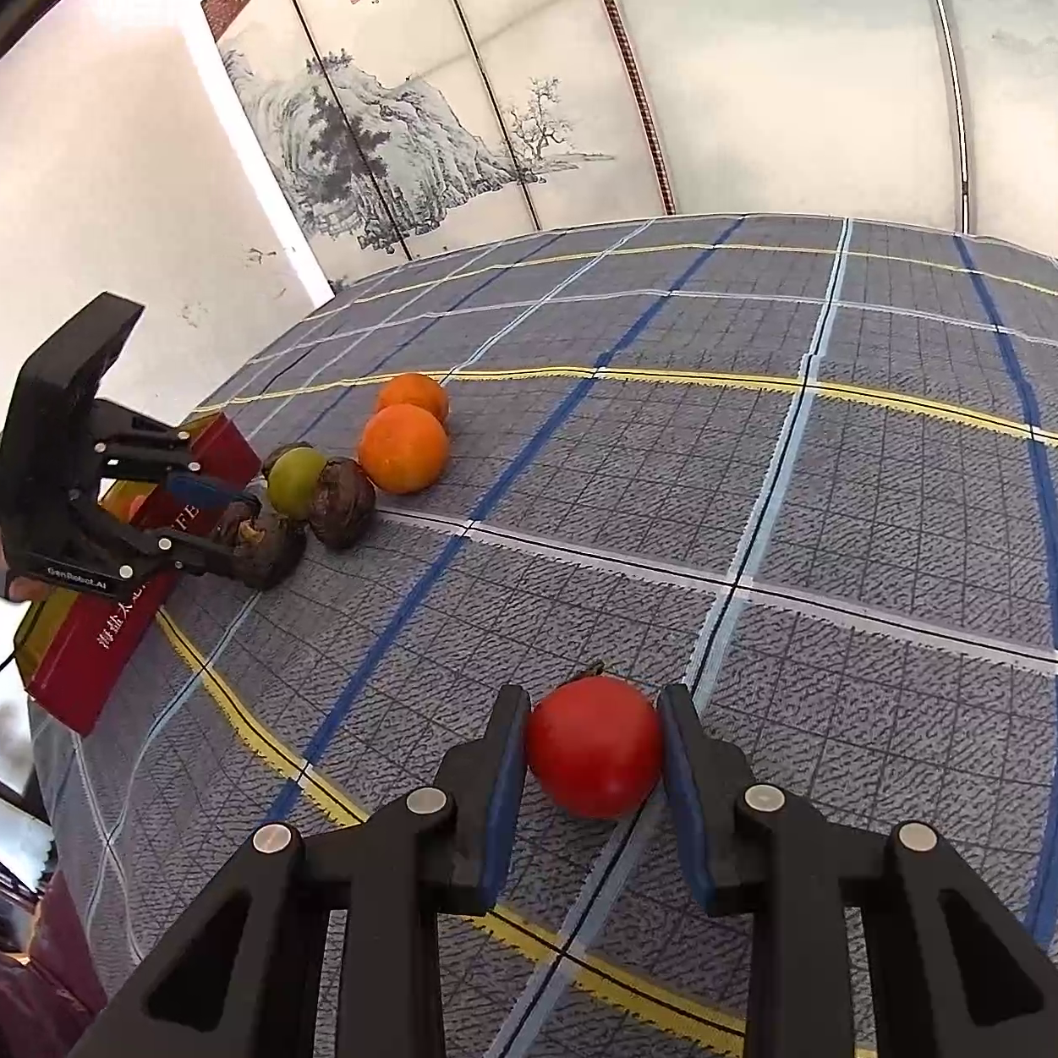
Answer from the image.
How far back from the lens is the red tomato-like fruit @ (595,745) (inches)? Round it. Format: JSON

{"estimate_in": 4}

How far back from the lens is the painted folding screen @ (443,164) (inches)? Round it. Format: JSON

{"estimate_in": 40}

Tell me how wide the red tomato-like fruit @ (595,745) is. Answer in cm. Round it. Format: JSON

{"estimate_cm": 3}

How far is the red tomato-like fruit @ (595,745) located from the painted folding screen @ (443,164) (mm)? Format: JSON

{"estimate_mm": 1465}

